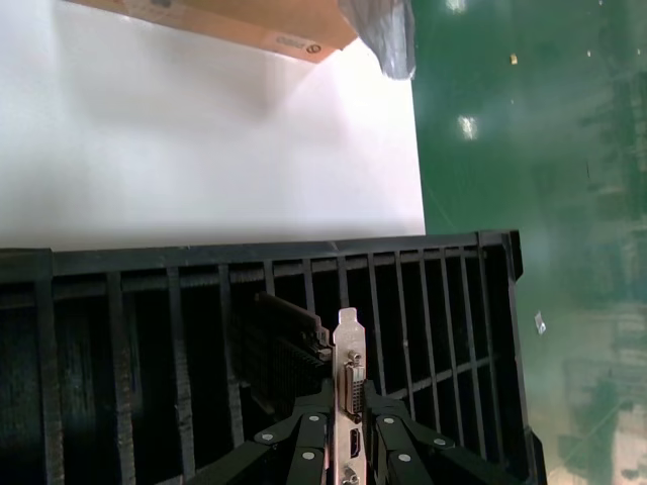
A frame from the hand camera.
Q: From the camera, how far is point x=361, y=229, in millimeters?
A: 568 mm
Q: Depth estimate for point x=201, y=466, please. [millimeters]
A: 300 mm
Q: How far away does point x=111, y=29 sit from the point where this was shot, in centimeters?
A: 39.0 cm
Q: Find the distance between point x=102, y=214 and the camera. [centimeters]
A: 37.3 cm
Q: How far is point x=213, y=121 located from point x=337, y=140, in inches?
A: 7.0 in
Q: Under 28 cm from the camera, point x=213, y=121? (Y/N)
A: N
